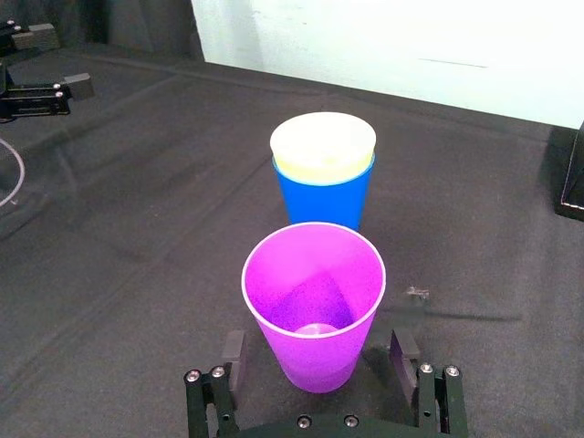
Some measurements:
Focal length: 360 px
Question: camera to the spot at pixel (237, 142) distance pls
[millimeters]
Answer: About 401 millimeters.

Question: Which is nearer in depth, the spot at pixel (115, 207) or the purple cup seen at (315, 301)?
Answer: The purple cup seen at (315, 301).

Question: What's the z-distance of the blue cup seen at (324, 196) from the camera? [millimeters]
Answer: About 209 millimeters.

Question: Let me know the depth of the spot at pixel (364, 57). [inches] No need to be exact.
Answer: About 28 inches.

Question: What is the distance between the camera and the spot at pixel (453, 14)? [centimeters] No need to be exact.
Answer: About 59 centimeters.

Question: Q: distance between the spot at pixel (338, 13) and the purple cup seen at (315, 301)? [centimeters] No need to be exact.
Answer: About 66 centimeters.

